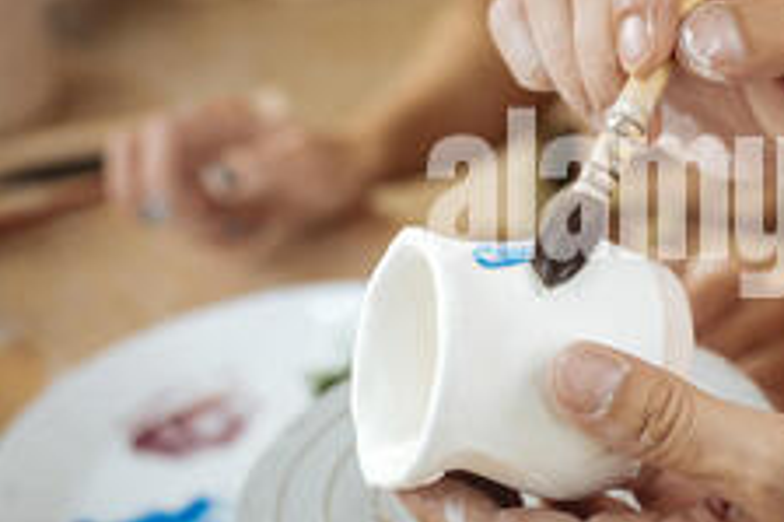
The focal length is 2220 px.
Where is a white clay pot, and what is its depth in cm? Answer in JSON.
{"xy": [498, 362], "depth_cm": 56.4}
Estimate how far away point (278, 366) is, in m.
0.839
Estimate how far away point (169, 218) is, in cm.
95.3
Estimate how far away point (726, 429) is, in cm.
55.7
